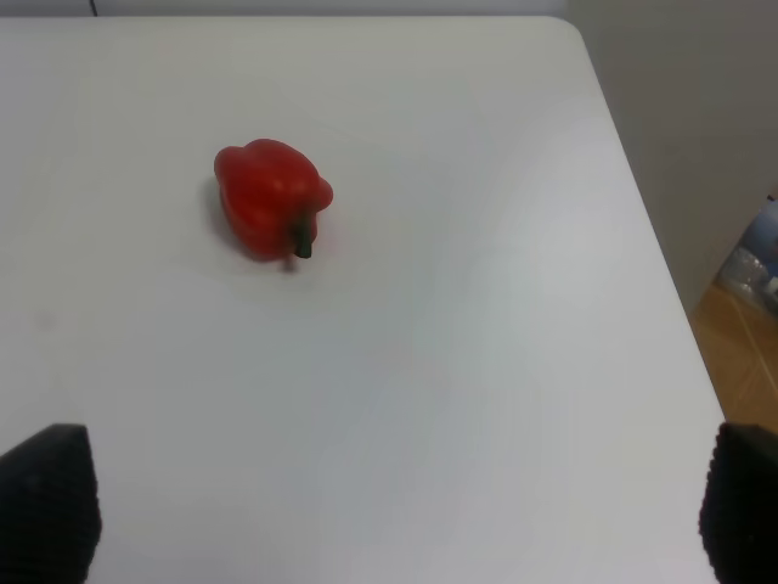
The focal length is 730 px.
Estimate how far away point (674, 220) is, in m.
1.001
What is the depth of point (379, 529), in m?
0.337
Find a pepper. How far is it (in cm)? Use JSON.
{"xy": [274, 189], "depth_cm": 40.4}
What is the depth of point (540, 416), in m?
0.372
